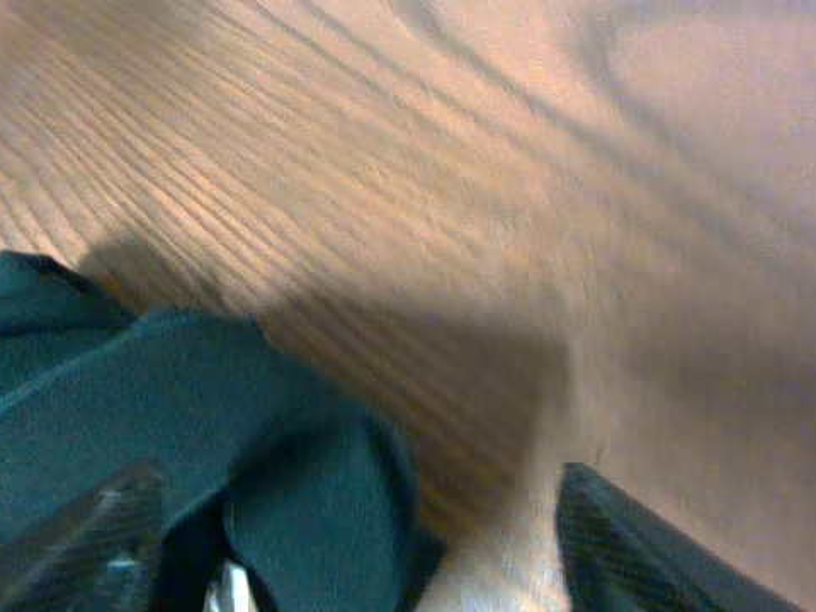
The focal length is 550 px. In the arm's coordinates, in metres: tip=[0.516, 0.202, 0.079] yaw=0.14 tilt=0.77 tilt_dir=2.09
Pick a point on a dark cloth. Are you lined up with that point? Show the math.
Dark cloth: at (28, 390)
Going straight down, the gripper lands at: (452, 486)
Error right in the image: about -0.113 m
Error up in the image: about 0.026 m
Image right, in the arm's axes = (cos(yaw), sin(yaw)) = (cos(0.14), sin(0.14)) = (0.990, 0.140)
Image up, in the arm's axes = (-sin(yaw), cos(yaw)) = (-0.140, 0.990)
Move = error right * image right + error up * image up = -0.113 * (0.990, 0.140) + 0.026 * (-0.140, 0.990) = (-0.116, 0.010) m
Target = tip + move = (0.516, 0.202) + (-0.116, 0.010) = (0.400, 0.212) m
Length of the move = sqrt((-0.116)^2 + 0.010^2) = 0.116 m
Lined up (within 0.02 m)? 0.116 >= 0.02, so no
